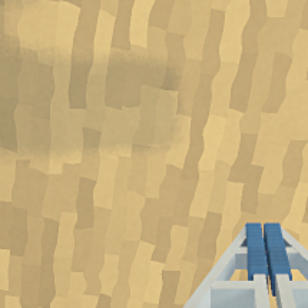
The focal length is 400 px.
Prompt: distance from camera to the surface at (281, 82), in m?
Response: 0.277 m

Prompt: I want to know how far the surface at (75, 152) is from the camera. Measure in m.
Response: 0.322 m

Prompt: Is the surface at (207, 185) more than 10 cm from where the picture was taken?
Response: Yes

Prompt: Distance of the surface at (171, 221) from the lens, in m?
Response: 0.330 m

